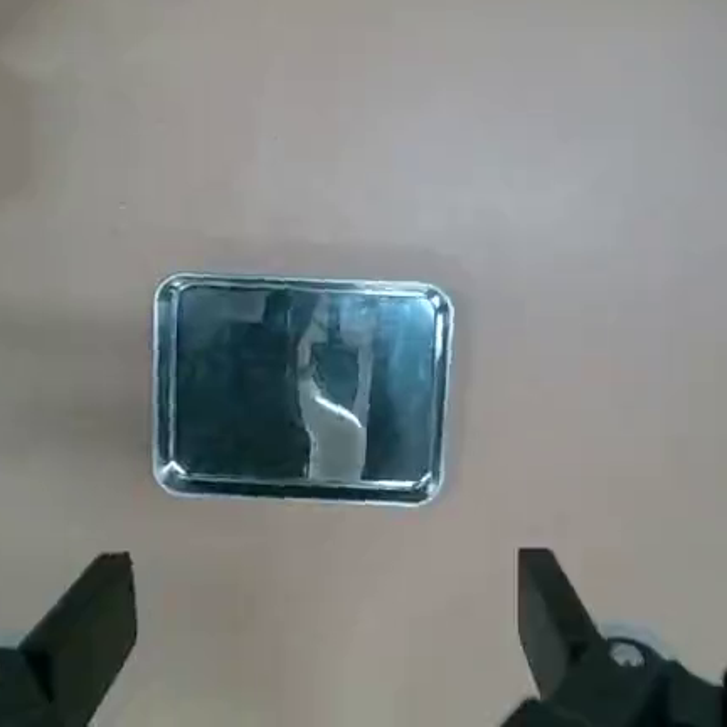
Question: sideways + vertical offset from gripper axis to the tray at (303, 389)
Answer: The gripper should go 51 mm left and 54 mm down.

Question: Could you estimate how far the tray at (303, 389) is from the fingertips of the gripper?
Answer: Estimated at 441 mm.

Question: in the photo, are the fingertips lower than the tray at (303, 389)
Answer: Yes.

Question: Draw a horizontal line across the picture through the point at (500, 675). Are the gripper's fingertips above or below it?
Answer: The gripper's fingertips appear above the point at (500, 675) in the picture.

